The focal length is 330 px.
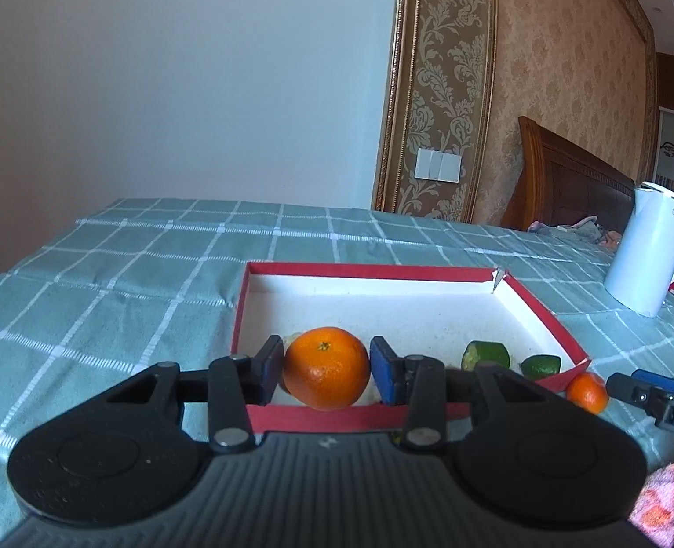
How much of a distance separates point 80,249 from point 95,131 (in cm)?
45.5

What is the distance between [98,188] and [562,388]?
3.185 ft

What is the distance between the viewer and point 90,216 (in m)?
0.47

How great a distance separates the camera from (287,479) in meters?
0.05

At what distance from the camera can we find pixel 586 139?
4.029ft

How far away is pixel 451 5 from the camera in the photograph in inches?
26.56

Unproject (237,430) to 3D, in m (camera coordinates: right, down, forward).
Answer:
(-0.021, 0.034, 0.062)

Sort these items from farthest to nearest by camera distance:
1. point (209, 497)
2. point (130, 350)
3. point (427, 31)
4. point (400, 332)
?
point (427, 31)
point (400, 332)
point (130, 350)
point (209, 497)

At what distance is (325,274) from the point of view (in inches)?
13.51

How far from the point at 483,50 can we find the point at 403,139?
1.455 ft

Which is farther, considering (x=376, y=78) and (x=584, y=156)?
(x=584, y=156)

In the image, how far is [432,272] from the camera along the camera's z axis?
369 millimetres

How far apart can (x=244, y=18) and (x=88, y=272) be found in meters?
0.69

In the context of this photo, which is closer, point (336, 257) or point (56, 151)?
point (336, 257)

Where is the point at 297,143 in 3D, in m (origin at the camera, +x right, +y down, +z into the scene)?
(-0.099, -0.334, 0.789)

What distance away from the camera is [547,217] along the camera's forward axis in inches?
42.73

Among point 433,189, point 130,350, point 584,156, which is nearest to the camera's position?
point 130,350

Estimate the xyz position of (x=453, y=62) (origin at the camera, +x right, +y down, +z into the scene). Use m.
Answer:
(0.347, -0.612, 0.764)

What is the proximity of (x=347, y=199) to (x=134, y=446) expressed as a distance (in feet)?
2.91

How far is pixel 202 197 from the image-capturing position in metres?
0.77

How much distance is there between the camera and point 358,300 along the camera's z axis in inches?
13.38

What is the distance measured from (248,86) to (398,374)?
796 mm

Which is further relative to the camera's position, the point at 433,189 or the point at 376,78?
the point at 433,189
